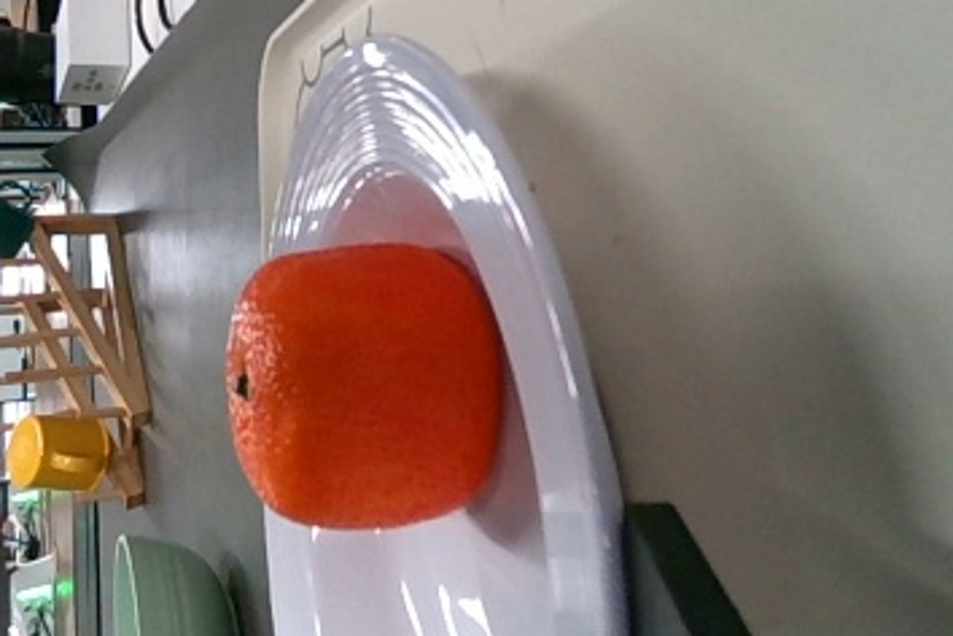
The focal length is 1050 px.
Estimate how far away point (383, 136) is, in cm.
25.2
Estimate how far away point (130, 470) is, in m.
0.955
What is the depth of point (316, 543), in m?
0.337
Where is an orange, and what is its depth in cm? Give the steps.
Location: (367, 343)
Edge pixels: (366, 246), (366, 526)
Size in the image = 526 - 246 = 280 px
Actual size ~ 6.2 cm
Depth = focal length * actual size / size in the image = 1050 * 6.2 / 280 = 23.2 cm
